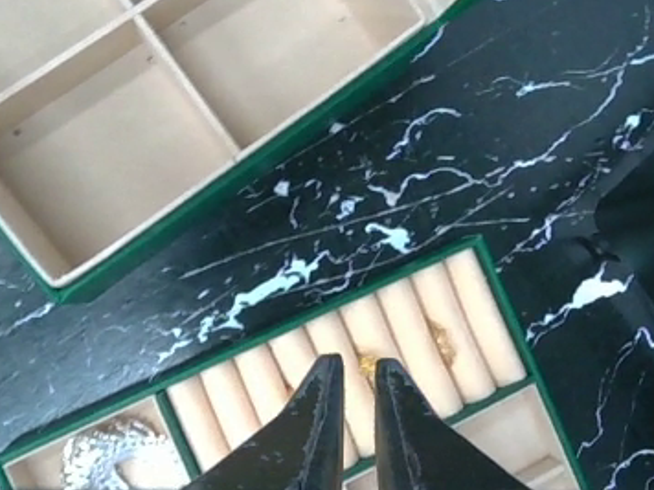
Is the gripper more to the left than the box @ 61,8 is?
No.
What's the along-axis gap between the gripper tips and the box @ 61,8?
19 centimetres.
